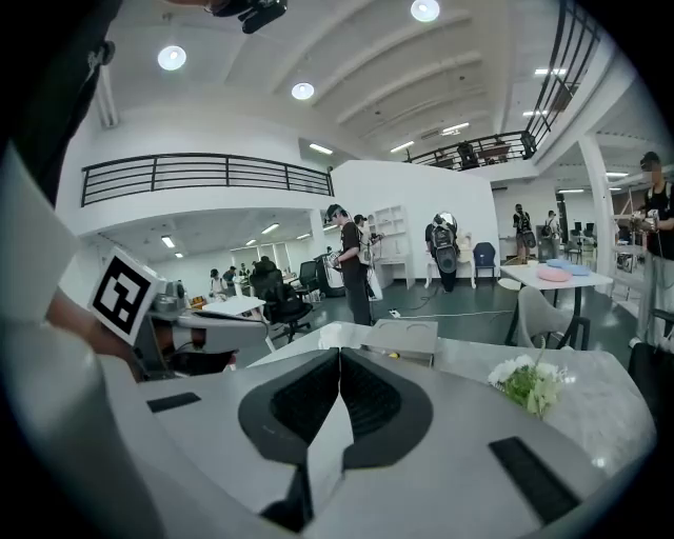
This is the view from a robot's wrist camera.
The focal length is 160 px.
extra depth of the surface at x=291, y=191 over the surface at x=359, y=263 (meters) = 1.76
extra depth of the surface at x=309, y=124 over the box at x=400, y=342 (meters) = 3.66
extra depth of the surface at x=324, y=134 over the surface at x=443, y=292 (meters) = 1.89
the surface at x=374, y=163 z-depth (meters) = 3.60
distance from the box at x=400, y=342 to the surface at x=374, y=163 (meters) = 4.36
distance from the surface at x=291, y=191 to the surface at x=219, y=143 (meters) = 2.07
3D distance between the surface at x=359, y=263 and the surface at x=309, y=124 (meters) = 5.41
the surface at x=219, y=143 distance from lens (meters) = 2.50
